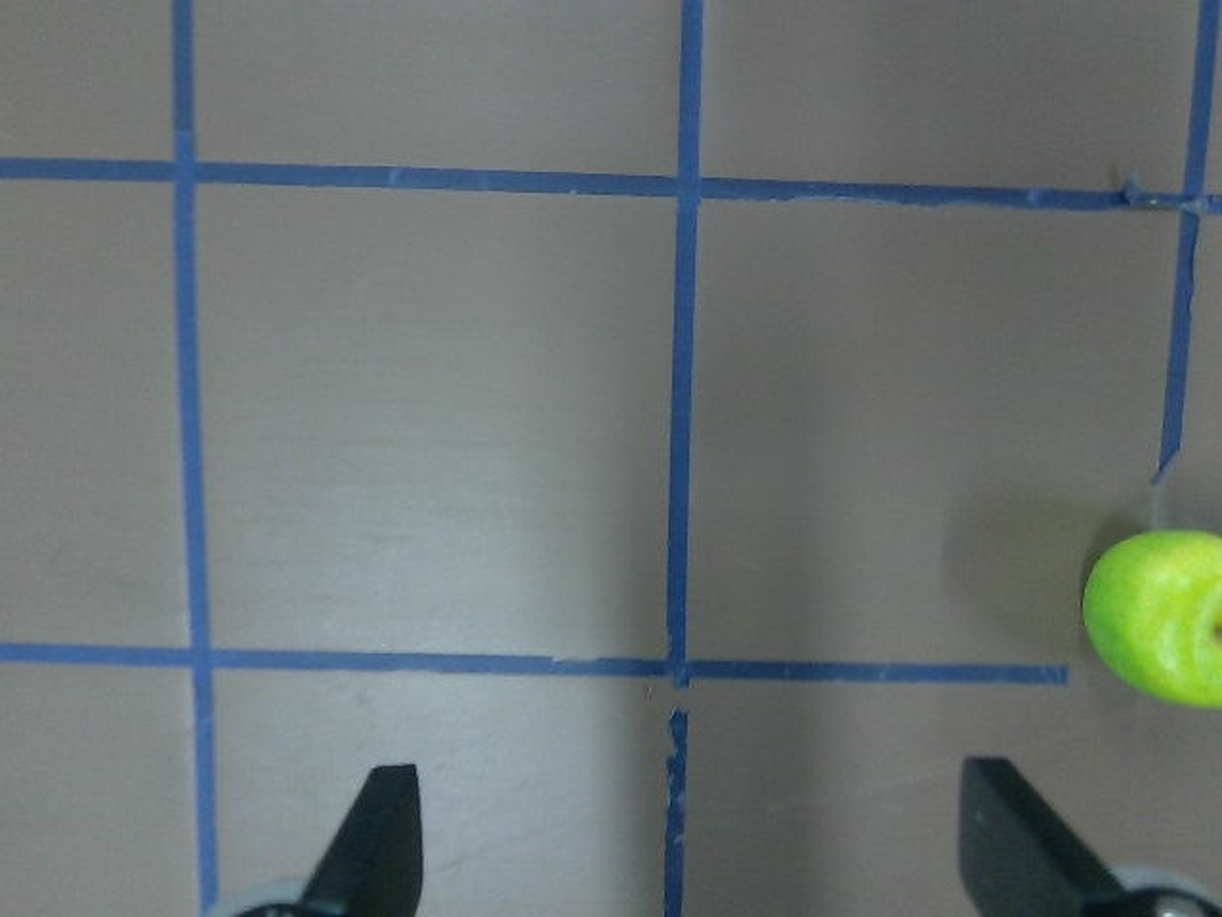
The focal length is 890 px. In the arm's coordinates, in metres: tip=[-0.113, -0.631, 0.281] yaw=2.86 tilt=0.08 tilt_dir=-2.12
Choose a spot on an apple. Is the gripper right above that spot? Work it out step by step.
Apple: at (1152, 602)
Going straight down, the gripper lands at: (633, 558)
Error right in the image ≈ 0.228 m
Error up in the image ≈ -0.018 m
Image right, in the arm's axes = (cos(yaw), sin(yaw)) = (cos(2.86), sin(2.86)) = (-0.961, 0.278)
Image up, in the arm's axes = (-sin(yaw), cos(yaw)) = (-0.278, -0.961)
Move = error right * image right + error up * image up = 0.228 * (-0.961, 0.278) + (-0.018) * (-0.278, -0.961) = (-0.214, 0.081) m
New position = tip + move = (-0.113, -0.631) + (-0.214, 0.081) = (-0.327, -0.550) m
Length of the move = sqrt((-0.214)^2 + 0.081^2) = 0.229 m
Lined up (within 0.02 m)? 0.229 >= 0.02, so no
